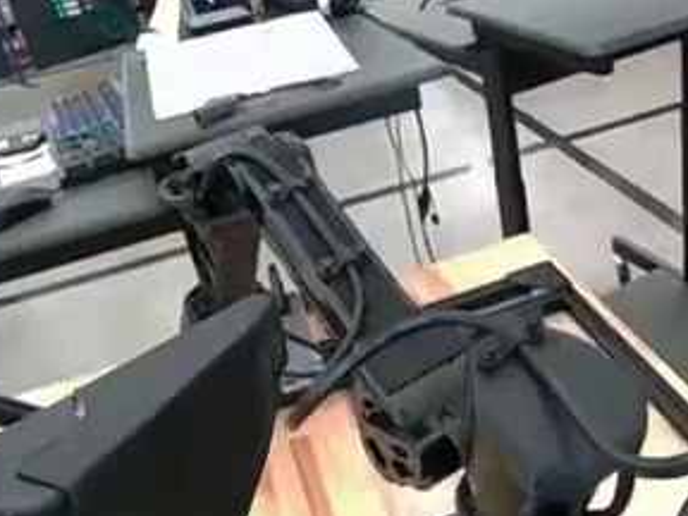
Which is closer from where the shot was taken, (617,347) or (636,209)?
(617,347)

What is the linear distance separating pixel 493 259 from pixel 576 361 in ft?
2.31

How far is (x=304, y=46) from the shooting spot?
1.21 m

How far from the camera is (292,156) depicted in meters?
0.47

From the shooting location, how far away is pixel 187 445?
7.9cm

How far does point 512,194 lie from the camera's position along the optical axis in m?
1.47

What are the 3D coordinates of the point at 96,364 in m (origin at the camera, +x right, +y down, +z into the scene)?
(-0.685, 0.294, 2.342)

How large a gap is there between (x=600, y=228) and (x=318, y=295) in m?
2.14

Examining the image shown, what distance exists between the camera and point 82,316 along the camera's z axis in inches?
102.38

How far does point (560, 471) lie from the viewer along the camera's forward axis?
0.26 m

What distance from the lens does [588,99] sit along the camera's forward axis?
3304mm

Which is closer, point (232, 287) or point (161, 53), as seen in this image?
point (232, 287)

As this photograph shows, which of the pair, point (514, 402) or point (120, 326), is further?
point (120, 326)

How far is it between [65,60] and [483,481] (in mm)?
4540

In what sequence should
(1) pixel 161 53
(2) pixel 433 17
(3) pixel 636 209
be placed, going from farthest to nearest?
1. (3) pixel 636 209
2. (2) pixel 433 17
3. (1) pixel 161 53

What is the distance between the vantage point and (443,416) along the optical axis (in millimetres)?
341

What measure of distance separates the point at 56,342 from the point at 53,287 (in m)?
0.39

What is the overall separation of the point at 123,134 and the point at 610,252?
152.4cm

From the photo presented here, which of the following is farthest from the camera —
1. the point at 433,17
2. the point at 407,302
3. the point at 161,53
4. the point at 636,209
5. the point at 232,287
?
the point at 636,209

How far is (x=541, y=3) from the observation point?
1292 millimetres

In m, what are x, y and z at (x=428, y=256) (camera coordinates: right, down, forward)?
(0.269, -0.006, 2.400)

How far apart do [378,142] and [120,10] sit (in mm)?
1951

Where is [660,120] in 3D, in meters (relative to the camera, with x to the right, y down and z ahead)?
(1.287, -0.556, 2.977)
